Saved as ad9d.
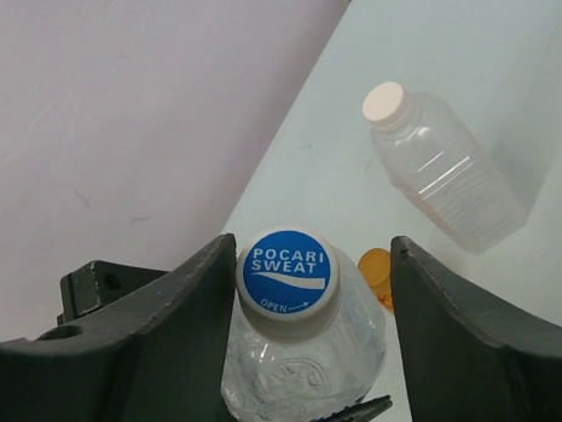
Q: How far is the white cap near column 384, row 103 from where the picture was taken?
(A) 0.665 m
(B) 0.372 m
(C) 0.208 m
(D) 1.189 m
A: B
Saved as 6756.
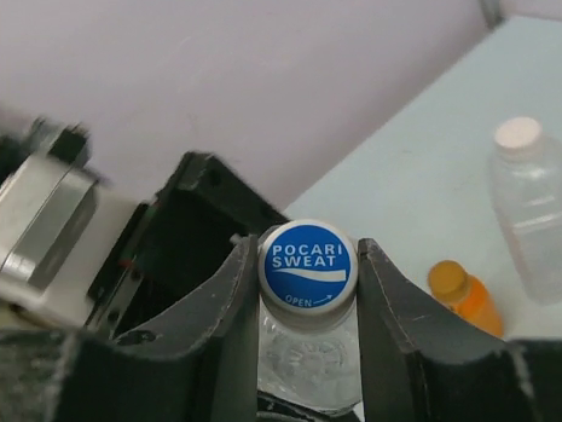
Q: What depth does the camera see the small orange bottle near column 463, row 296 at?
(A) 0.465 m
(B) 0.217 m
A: A
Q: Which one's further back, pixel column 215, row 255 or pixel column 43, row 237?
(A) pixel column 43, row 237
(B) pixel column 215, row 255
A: B
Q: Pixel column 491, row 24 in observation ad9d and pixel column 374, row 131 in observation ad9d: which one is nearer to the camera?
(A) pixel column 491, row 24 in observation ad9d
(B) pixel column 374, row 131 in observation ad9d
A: B
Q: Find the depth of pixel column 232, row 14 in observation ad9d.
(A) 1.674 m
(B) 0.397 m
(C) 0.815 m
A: C
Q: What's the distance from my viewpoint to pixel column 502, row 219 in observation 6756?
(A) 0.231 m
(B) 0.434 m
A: B
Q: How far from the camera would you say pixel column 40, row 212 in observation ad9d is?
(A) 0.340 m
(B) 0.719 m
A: B
